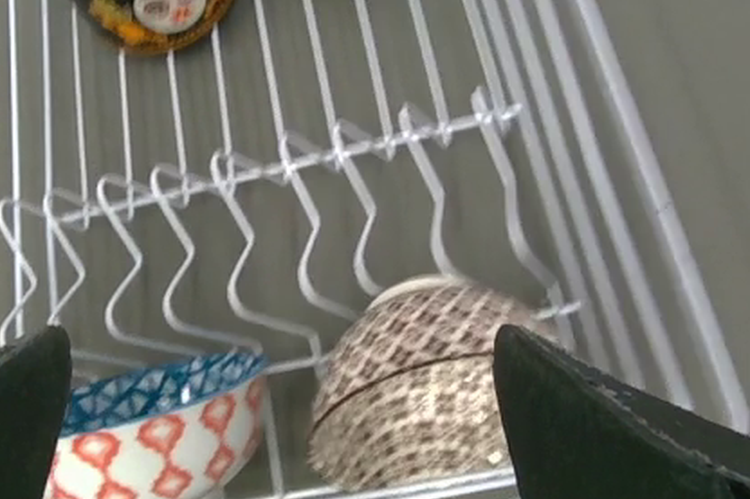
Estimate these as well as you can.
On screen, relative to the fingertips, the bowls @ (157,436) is lower.
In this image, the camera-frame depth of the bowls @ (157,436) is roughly 25.5 cm.
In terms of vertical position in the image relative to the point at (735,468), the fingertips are further up.
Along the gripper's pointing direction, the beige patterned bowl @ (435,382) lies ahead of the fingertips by 4.0 cm.
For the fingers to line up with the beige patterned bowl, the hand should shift 5.1 cm right.
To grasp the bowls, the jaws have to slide left.
